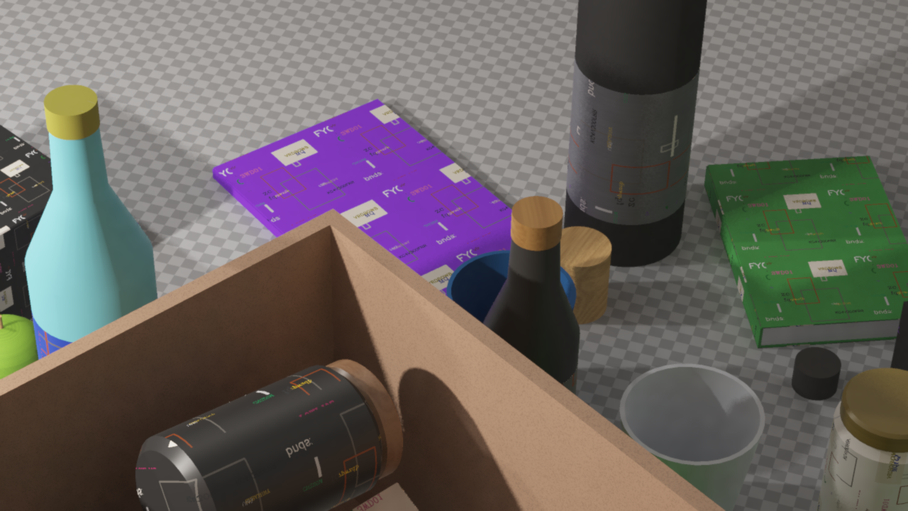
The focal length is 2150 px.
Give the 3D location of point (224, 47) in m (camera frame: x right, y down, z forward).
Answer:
(-0.190, -0.172, 1.781)

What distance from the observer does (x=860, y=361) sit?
4.926 feet

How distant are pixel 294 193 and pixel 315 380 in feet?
1.45

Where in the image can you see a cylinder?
(587, 270)

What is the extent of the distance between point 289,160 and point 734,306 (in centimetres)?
36.2

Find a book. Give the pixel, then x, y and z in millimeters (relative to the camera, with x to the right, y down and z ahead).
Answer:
[811,249], at (260, -4, 1563)

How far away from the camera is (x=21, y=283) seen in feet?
4.89

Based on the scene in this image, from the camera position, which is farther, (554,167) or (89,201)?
(554,167)

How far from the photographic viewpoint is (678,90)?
1.48 m

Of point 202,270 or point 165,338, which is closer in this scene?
point 165,338

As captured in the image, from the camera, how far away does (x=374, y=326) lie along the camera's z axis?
1.27 meters

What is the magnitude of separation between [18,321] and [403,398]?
30.9 centimetres

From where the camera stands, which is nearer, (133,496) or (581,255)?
(133,496)

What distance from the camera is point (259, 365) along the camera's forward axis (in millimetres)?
1282

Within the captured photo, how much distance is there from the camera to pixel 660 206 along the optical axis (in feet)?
5.07

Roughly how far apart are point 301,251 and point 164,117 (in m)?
0.48

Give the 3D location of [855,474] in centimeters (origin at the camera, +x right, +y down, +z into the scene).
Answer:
(24.0, 13.1, 128.5)

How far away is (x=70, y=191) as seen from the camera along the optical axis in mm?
1235

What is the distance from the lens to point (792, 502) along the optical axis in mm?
1397
